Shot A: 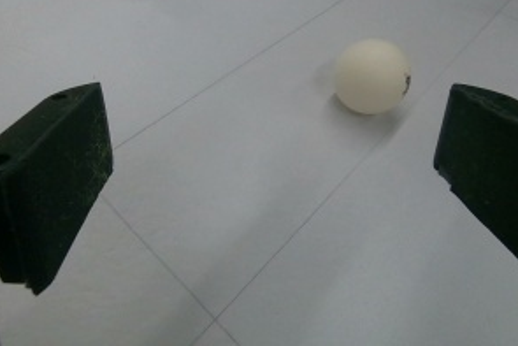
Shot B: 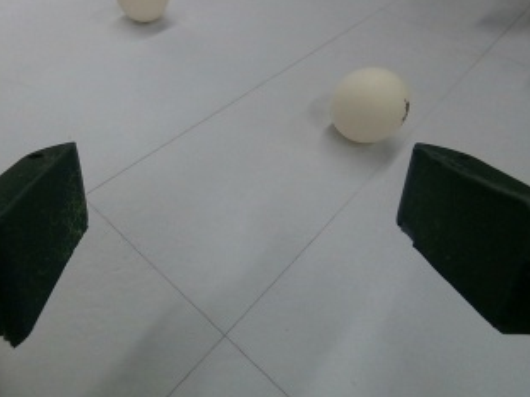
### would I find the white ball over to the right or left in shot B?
right

